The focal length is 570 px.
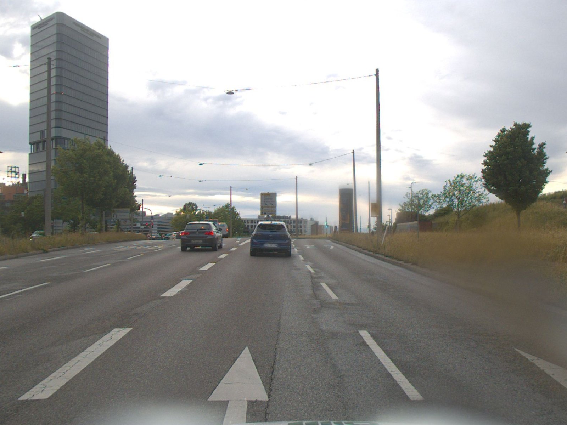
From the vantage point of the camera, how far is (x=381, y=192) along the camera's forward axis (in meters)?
38.5

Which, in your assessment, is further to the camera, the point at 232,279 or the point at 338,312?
the point at 232,279

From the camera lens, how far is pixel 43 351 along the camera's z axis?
6.47m

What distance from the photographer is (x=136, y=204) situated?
7418 centimetres

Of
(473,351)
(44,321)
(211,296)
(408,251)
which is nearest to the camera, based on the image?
(473,351)

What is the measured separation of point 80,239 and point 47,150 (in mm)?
6421

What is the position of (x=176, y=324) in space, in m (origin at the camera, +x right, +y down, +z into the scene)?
(-1.47, 1.46, 7.92)

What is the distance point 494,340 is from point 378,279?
7.37 m

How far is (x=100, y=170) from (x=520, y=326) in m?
45.2

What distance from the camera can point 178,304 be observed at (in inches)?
377

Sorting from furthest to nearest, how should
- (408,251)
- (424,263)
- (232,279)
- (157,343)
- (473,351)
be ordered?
(408,251) > (424,263) > (232,279) > (157,343) > (473,351)

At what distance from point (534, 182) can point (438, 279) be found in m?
23.6

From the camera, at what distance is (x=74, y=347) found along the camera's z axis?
21.6 feet

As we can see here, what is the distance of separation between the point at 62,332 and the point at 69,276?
7854 mm

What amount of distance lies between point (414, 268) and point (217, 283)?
7424 millimetres

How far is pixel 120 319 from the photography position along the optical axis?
8.30 m

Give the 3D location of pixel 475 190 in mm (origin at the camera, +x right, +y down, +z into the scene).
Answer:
(15810, -1769, 46554)

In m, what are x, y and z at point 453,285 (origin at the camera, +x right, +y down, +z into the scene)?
(3.92, 1.60, 13.10)

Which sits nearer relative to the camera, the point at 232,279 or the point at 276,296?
the point at 276,296

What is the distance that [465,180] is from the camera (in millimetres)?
47453

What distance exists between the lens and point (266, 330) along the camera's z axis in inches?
297

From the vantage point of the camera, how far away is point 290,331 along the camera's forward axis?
7422 millimetres

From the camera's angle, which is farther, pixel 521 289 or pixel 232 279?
pixel 232 279
